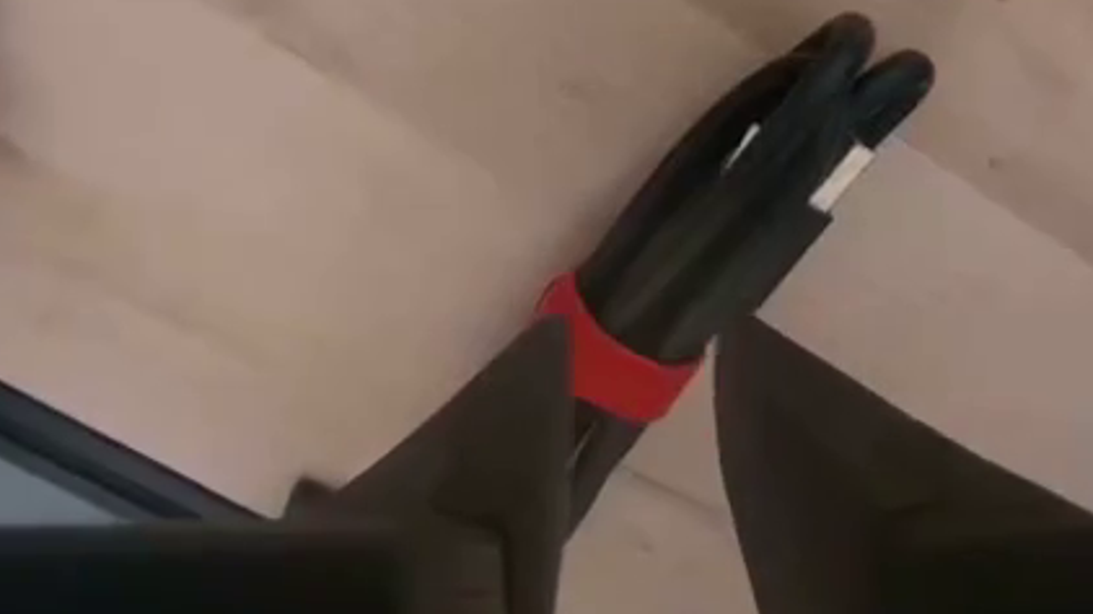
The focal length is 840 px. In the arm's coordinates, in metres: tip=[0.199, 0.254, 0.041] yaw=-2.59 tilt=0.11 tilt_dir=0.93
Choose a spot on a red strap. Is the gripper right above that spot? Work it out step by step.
Red strap: pixel (630, 384)
Going straight down, the gripper lands at: (654, 248)
Offset right in the picture: about -0.002 m
Offset up in the picture: about -0.023 m
Picture right, in the arm's axes = (cos(yaw), sin(yaw)) = (cos(-2.59), sin(-2.59)) = (-0.852, -0.524)
Picture up, in the arm's axes = (-sin(yaw), cos(yaw)) = (0.524, -0.852)
Move = offset right * picture right + offset up * picture up = -0.002 * (-0.852, -0.524) + (-0.023) * (0.524, -0.852) = (-0.010, 0.021) m
New position = tip + move = (0.199, 0.254) + (-0.010, 0.021) = (0.189, 0.275) m
Distance to move = sqrt((-0.010)^2 + 0.021^2) = 0.023 m
Lined up (within 0.02 m)? 0.023 >= 0.02, so no
